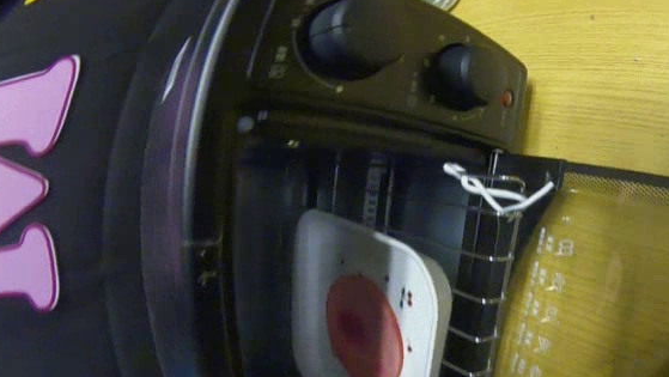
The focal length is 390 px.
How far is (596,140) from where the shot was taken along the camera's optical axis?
0.633 ft

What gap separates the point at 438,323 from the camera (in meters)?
0.172

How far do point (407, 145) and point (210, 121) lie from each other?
0.091 metres

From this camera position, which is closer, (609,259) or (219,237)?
(219,237)

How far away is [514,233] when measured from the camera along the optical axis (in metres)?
0.176

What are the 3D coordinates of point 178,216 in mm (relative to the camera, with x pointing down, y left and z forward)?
(7, 52, 123)

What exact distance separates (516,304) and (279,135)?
19.2cm

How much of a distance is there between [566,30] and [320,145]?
19.0 centimetres

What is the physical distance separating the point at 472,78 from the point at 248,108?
0.097 metres

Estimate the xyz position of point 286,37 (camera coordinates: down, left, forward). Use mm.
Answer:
(-62, 21, 130)

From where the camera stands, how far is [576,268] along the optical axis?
0.192 meters

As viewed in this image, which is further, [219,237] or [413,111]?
[413,111]

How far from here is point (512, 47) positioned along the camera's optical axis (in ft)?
0.810

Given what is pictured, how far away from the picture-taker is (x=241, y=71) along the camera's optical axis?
0.124 metres

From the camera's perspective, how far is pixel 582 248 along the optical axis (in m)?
0.191

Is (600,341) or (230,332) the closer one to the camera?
(230,332)

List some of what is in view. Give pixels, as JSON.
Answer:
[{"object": "black toaster oven", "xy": [366, 201]}]

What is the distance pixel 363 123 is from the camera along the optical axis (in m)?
0.159
